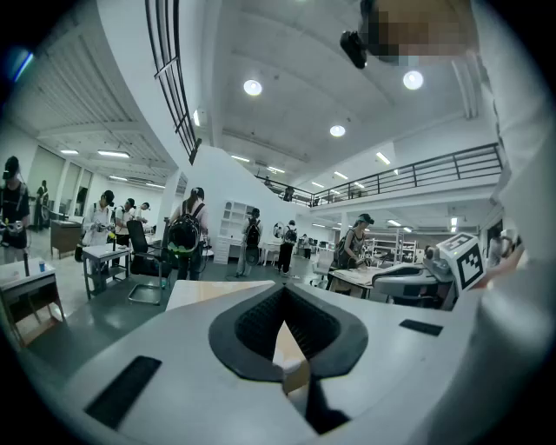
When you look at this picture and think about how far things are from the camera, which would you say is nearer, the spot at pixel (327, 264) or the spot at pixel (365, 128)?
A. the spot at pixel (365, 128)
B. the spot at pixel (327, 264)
B.
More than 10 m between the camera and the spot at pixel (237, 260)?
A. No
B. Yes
A.
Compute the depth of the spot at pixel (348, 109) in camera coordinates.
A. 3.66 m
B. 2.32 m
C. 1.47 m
A.
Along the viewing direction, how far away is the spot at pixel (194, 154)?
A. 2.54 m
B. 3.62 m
B.
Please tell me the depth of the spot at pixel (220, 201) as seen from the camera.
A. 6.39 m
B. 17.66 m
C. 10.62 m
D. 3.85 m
D.
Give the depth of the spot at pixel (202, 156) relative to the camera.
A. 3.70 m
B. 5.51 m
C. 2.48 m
A.
